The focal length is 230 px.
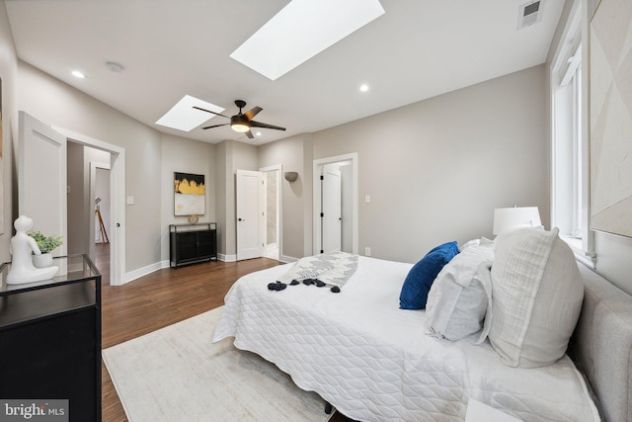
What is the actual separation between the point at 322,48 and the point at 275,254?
4.75 m

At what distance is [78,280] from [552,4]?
3.53 meters

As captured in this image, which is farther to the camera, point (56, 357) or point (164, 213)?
point (164, 213)

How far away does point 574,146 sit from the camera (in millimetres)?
1922

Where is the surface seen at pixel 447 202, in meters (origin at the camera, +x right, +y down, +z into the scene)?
(1.74, -0.12, 3.04)

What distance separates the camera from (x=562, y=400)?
0.76m

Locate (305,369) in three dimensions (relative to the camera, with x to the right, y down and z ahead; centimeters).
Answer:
(-6, 93, 136)

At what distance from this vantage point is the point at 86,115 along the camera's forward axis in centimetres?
302

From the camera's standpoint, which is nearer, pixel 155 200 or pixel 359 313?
pixel 359 313

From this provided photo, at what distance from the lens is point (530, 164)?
2492 millimetres

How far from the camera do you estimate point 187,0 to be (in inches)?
65.0

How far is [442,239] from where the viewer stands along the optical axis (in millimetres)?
3090

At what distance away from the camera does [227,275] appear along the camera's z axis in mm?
4062

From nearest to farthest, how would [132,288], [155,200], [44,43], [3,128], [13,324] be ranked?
[13,324] < [3,128] < [44,43] < [132,288] < [155,200]

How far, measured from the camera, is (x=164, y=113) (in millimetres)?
3596

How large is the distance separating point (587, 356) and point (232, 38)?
290 cm

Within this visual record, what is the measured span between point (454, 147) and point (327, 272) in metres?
2.36

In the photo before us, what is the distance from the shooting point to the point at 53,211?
2223mm

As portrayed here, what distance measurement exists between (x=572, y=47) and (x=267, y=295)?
289 centimetres

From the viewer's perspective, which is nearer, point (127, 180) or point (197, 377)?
point (197, 377)

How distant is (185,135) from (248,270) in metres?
3.04

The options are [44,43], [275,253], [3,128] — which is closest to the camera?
[3,128]

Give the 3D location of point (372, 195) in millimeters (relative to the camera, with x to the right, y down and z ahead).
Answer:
(924, -257, 3758)
